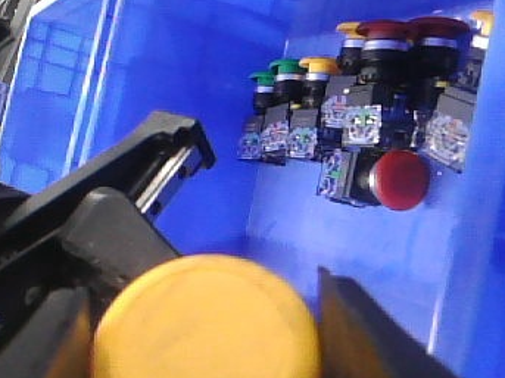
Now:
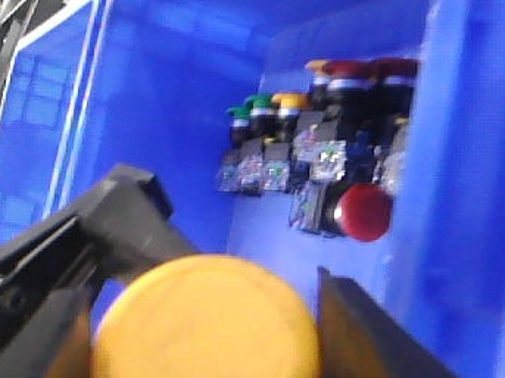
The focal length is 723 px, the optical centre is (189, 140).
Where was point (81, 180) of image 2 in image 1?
[101, 141]
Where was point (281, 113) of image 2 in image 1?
[309, 78]
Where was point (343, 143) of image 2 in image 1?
[379, 108]
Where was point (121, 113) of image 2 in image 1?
[141, 79]
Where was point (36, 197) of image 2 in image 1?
[50, 165]
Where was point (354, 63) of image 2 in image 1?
[391, 23]
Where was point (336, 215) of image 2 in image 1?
[368, 183]
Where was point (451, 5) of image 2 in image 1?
out of view
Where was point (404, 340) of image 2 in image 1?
on the gripper
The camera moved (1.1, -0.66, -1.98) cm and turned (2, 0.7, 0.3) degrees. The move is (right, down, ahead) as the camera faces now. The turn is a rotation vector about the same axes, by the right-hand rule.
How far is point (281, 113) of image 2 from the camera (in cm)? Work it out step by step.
Match in image 1: (309, 78)
Lens distortion: small
Corrected for the turn = (309, 78) rotated by (-2, -0.7, -0.3) degrees = (299, 103)
Shift in x = 299 - 281 = 18 px
Pixels from centre = 299 - 189 = 110 px
Depth = (focal length * move right - pixels from centre * move ahead) / shift = (723 * 1.1 - 110 * (-1.98)) / 18 = (795.3 - (-217.8)) / 18 = 1013.1 / 18 = 56.3 cm
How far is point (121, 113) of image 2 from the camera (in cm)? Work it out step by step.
Match in image 1: (141, 79)
Lens distortion: small
Corrected for the turn = (141, 79) rotated by (-2, -0.7, -0.3) degrees = (132, 105)
Shift in x = 132 - 121 = 11 px
Pixels from centre = 132 - 189 = -57 px
Depth = (focal length * move right - pixels from centre * move ahead) / shift = (723 * 1.1 - (-57) * (-1.98)) / 11 = (795.3 - 112.86) / 11 = 682.44 / 11 = 62.0 cm
